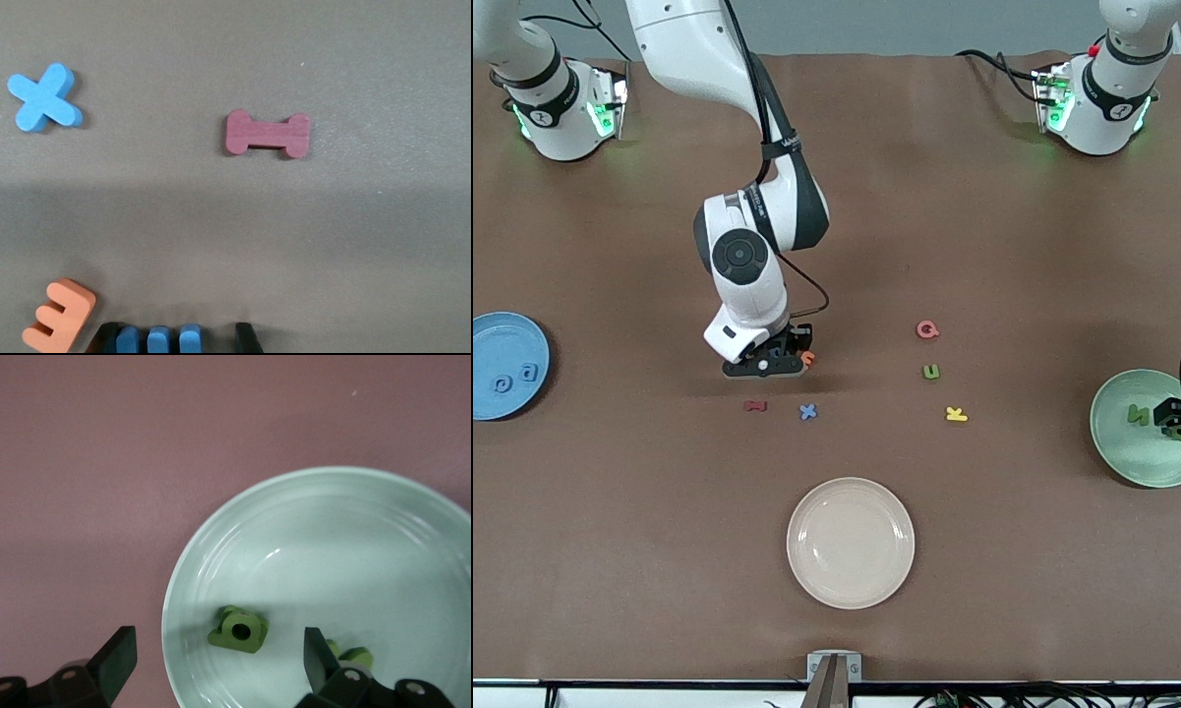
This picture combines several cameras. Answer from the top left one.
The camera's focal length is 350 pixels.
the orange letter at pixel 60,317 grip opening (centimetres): 2.0
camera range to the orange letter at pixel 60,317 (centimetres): 14.7
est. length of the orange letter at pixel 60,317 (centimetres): 3.4
